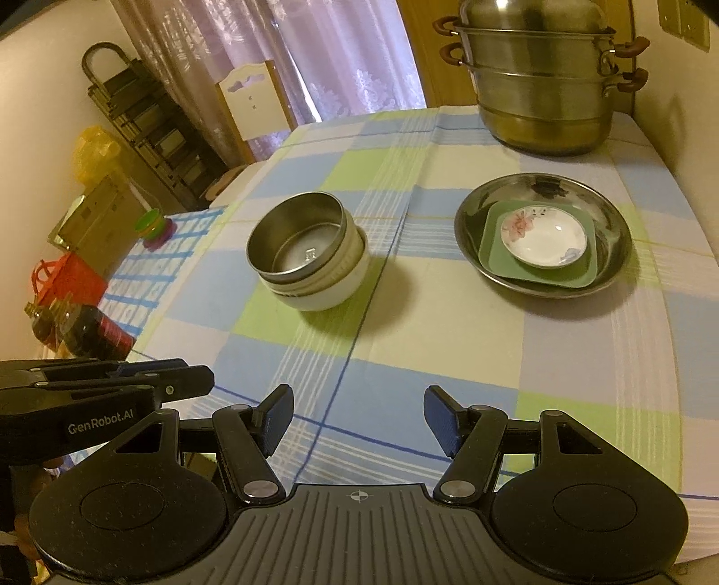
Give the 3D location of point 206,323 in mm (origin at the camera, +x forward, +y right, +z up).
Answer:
(454, -220, -17)

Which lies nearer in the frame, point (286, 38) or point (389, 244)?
point (389, 244)

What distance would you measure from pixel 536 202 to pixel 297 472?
0.418m

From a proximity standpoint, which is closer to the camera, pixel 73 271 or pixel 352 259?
pixel 352 259

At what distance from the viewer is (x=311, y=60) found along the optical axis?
4.537 ft

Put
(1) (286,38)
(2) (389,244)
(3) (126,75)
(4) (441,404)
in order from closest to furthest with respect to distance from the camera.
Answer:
(4) (441,404)
(2) (389,244)
(1) (286,38)
(3) (126,75)

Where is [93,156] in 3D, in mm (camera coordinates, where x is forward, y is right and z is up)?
(1328, -1519, 893)

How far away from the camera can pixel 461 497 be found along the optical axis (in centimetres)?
5.5

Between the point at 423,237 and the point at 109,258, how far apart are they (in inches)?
64.79

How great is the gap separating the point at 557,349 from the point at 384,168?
0.424 meters

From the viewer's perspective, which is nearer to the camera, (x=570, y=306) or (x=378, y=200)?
(x=570, y=306)

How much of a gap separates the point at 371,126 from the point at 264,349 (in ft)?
1.889

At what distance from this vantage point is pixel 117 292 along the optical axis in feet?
4.100

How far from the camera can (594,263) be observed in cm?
29.8

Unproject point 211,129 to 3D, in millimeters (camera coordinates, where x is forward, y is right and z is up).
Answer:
(1957, -1032, 1284)

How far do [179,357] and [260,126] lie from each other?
1466 mm

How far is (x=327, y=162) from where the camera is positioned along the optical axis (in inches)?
25.05

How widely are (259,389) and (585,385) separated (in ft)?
1.100

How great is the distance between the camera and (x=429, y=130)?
1.985 ft

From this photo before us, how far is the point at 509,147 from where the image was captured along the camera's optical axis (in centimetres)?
49.6

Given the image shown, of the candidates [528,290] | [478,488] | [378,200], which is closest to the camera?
[478,488]

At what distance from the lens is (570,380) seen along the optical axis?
25.6 centimetres

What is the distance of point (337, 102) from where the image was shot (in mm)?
1583
